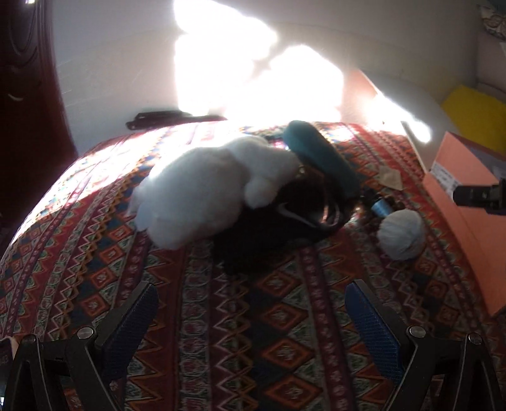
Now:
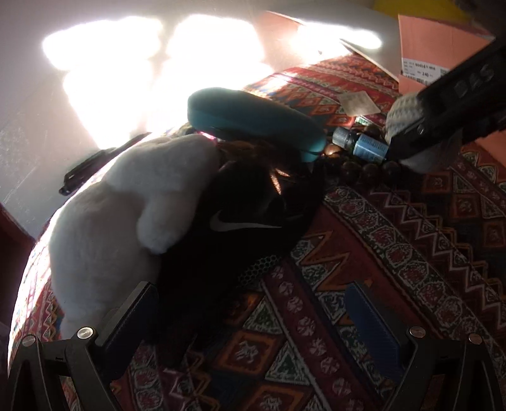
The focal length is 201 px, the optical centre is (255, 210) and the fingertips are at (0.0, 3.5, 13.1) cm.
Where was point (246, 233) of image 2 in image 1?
[297, 221]
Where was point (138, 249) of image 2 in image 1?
[240, 200]
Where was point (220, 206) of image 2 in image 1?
[288, 200]
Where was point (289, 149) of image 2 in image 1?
[338, 187]
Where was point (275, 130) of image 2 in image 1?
[333, 174]
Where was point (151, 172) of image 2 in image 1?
[262, 161]
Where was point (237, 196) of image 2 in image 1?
[299, 199]
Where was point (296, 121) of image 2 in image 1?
[346, 175]
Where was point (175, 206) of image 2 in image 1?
[270, 188]
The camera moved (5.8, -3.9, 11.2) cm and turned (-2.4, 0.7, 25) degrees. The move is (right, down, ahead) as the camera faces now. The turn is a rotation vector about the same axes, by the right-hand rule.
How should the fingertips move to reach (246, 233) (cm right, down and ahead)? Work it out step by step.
Match in image 1: (297, 221)
Lens distortion: small
With the camera's turn undone = (297, 221) rotated by (2.4, -0.7, -25) degrees = (293, 195)
Parallax in x = 293 - 246 = 47 px
Pixels from centre = 293 - 255 = 38 px
Depth = (focal length * move right - pixels from centre * move ahead) / parallax = (201 * 5.8 - 38 * 11.2) / 47 = (1165.8 - 425.6) / 47 = 740.2 / 47 = 15.7 cm
Right of the camera = (x - centre x) * depth / focal length = (246 - 255) * 15.7 / 201 = -0.7 cm
Down from the camera = (y - centre y) * depth / focal length = (233 - 210) * 15.7 / 201 = 1.8 cm
Offset = (right, down, depth) - fingertips = (-0.7, 1.8, 15.7) - (0.0, 3.5, 13.1) = (-0.7, -1.7, 2.6) cm
Between the fingers? no
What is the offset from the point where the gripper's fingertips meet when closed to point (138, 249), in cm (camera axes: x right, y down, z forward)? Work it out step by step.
Match in image 1: (240, 200)
Lens distortion: too large to triangulate
Depth by eye ≈ 12.9 cm
Right of the camera ≈ -8.7 cm
Down from the camera ≈ 2.9 cm
Offset = (right, down, depth) - fingertips = (-8.7, 2.9, 12.9) - (0.0, 3.5, 13.1) = (-8.7, -0.6, -0.2) cm
Between the fingers? no
